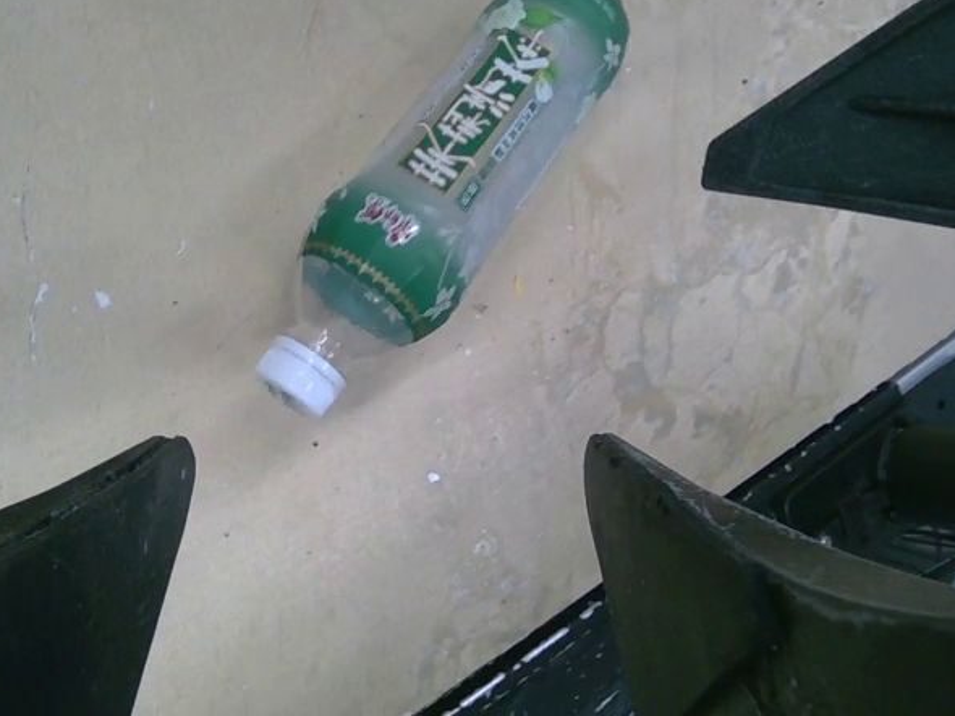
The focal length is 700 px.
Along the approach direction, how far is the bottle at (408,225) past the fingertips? 4.2 inches
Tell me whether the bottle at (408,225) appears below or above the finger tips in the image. above
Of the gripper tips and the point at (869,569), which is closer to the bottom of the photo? the point at (869,569)
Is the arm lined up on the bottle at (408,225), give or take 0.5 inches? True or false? false
